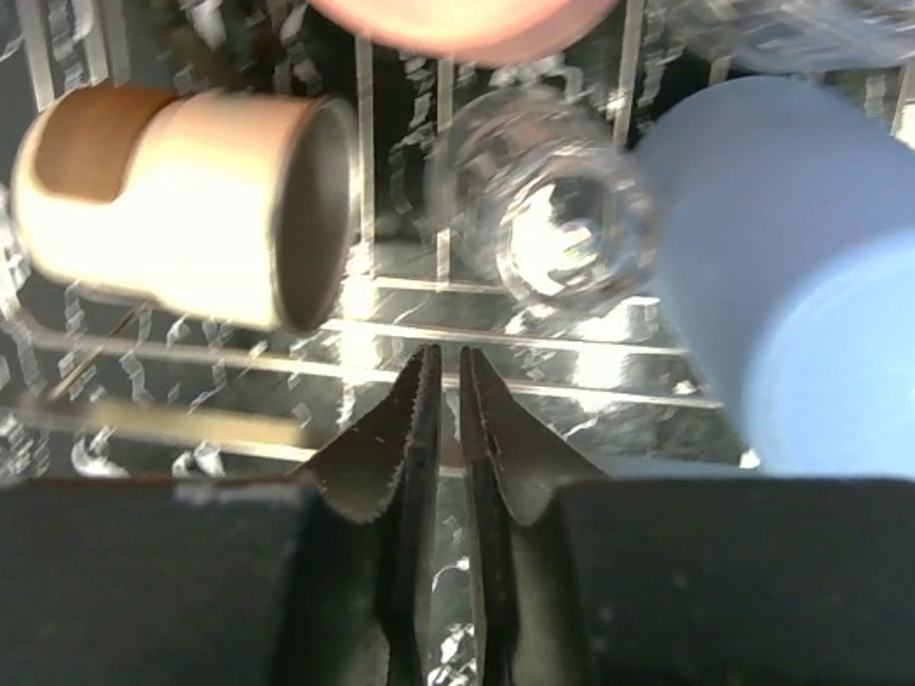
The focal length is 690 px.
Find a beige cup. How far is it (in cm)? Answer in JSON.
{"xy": [203, 206], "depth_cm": 18.4}
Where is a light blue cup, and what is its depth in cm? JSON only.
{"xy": [830, 284], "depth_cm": 10.9}
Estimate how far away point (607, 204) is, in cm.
17.5
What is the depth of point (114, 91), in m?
0.20
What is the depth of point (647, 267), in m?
0.18
